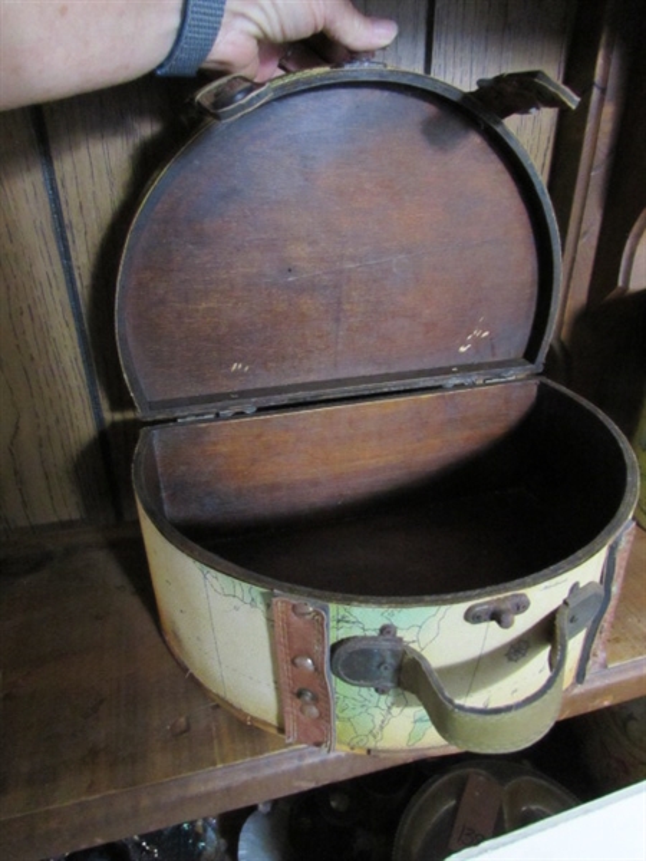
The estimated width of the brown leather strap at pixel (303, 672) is 0.025 meters.
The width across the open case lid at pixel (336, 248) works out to 0.267 meters.
